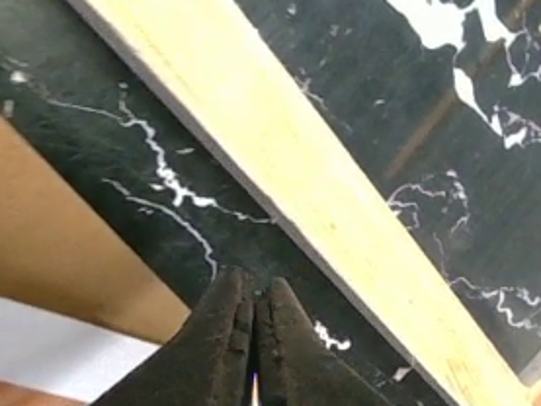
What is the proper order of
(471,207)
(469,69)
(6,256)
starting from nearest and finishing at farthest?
(6,256)
(469,69)
(471,207)

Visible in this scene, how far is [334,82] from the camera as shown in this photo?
172 millimetres

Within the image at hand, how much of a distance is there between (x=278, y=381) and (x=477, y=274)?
0.147 m

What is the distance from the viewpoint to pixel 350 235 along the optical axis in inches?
7.00

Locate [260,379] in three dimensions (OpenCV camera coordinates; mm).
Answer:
(-1, 22, 108)

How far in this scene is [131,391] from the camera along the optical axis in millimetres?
91

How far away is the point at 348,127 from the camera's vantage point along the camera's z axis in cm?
17.9

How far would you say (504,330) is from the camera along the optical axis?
0.251 meters

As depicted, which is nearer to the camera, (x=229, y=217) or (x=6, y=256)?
(x=6, y=256)

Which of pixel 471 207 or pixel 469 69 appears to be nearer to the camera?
pixel 469 69

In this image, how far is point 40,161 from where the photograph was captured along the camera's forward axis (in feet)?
0.456

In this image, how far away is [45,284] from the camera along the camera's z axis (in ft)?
0.493

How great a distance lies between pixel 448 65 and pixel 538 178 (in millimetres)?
56

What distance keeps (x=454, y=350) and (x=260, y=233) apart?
0.213 ft

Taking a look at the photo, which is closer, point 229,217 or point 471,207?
point 229,217

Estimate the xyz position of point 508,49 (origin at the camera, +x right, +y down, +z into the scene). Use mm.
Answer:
(56, -36, 197)

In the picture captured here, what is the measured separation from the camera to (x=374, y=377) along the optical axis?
8.80 inches

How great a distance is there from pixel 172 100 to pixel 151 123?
11 millimetres

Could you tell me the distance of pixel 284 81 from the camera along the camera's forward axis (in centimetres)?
15.7

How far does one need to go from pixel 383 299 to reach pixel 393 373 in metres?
0.047

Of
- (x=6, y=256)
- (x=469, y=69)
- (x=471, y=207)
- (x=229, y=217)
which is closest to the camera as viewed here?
(x=6, y=256)

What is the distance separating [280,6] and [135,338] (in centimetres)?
6.9

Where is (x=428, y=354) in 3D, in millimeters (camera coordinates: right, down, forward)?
(38, 36, 203)
